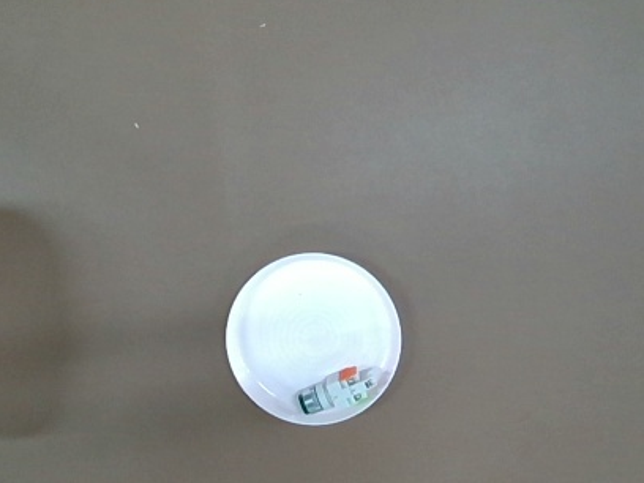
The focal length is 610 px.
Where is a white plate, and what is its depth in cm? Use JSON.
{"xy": [314, 316], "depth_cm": 65.6}
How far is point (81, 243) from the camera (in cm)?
65.5
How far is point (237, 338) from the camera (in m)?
0.65
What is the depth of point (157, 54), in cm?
63.0
